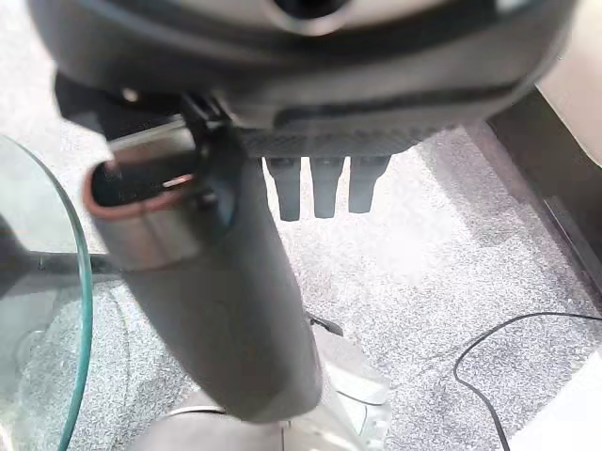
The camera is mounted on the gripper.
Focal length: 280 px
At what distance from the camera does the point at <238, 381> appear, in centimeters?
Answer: around 8.2 cm
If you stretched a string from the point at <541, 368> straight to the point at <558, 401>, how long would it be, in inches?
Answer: around 2.9 in
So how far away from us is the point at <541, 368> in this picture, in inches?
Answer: around 21.5 in
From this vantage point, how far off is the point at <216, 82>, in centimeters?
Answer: around 4.6 cm
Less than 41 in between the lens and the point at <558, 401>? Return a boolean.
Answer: true
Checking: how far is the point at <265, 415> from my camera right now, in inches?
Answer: around 3.8 in
